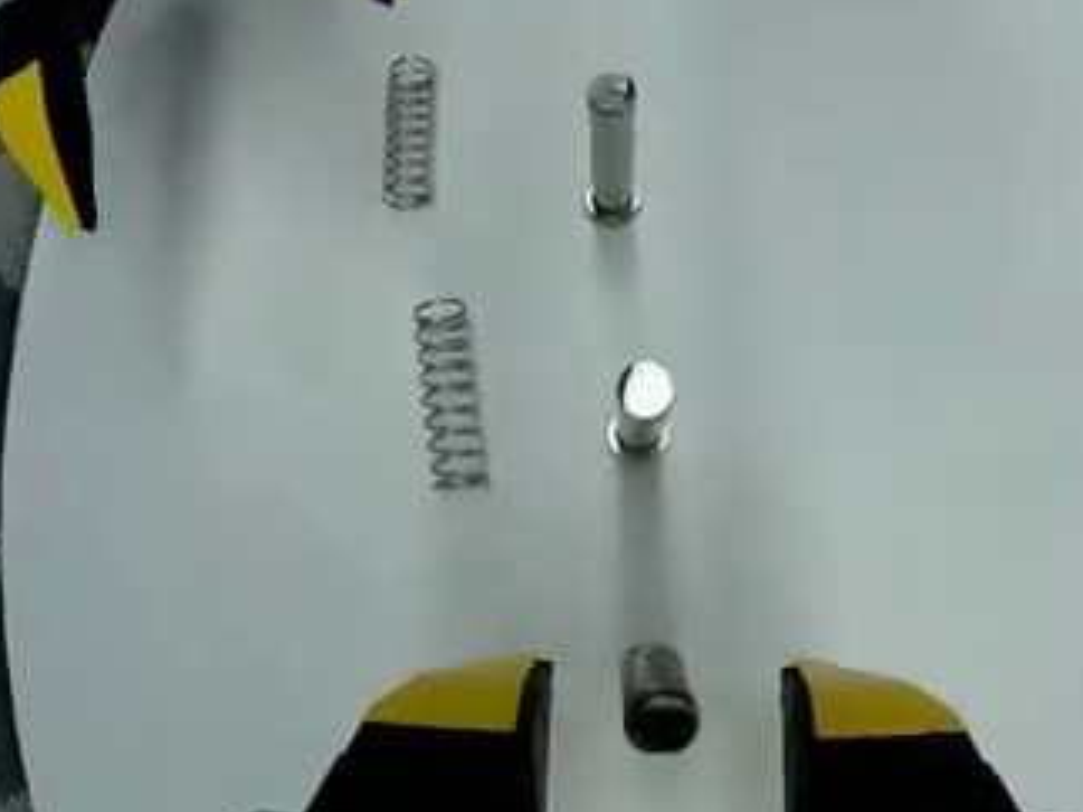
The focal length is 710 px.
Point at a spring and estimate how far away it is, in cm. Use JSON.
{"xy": [440, 320], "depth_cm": 20.2}
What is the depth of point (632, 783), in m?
0.170
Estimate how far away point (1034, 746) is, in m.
0.175
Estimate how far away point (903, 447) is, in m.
0.198
